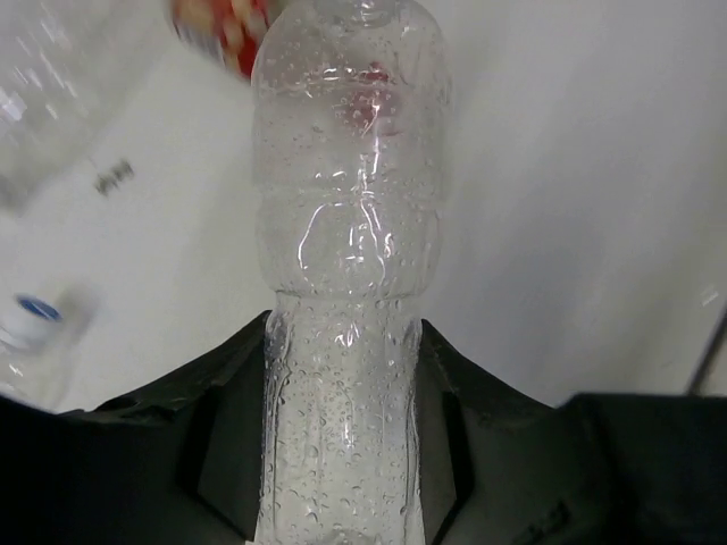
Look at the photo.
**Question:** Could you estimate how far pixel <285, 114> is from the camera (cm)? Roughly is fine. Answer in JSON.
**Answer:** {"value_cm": 14}

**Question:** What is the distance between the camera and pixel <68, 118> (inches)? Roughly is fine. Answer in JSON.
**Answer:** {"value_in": 13}

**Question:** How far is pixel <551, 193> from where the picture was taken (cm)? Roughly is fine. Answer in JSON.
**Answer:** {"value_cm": 28}

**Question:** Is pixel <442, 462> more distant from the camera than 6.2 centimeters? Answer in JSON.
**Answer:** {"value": true}

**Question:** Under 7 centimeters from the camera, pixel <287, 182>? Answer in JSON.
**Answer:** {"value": false}

